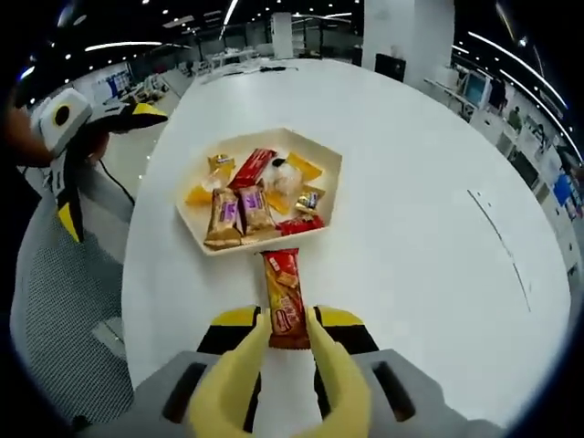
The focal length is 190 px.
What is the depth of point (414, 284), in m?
0.165
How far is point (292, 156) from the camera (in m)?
0.235
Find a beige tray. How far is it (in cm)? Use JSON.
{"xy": [283, 140], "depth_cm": 28.5}
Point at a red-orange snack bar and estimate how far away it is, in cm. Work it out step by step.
Position in the image: (280, 264)
Edge pixels: (269, 301), (301, 298)
Apparent span = sqrt((301 - 269)^2 + (301 - 298)^2) = 32 px
True span ≈ 2.3 cm
Depth = focal length * true span / apparent span = 190 * 2.3 / 32 = 13.7 cm
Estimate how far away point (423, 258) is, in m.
0.180
